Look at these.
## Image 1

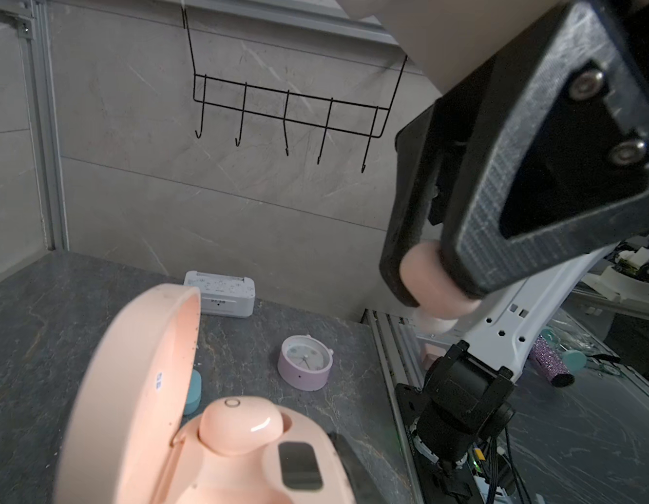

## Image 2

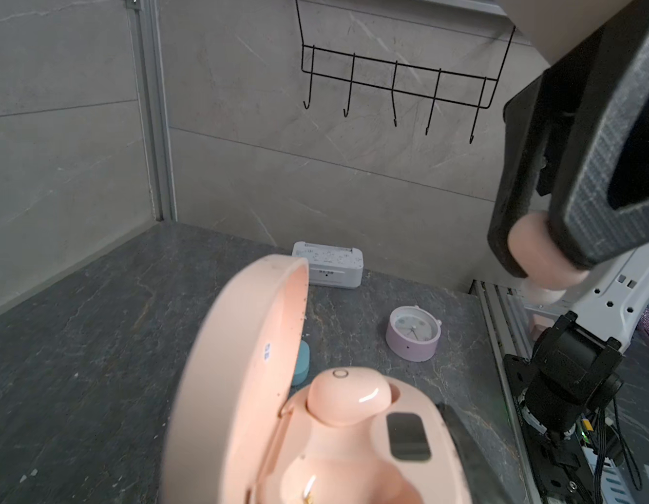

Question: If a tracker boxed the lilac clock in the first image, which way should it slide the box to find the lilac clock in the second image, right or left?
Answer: Right

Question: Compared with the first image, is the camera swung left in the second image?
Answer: Yes

